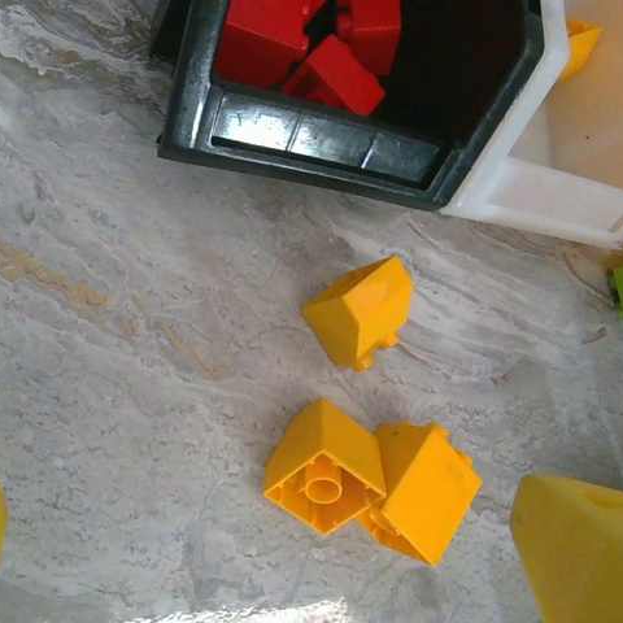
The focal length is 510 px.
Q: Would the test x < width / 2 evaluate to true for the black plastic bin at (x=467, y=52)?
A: no
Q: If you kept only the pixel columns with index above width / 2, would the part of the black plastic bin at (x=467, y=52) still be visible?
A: yes
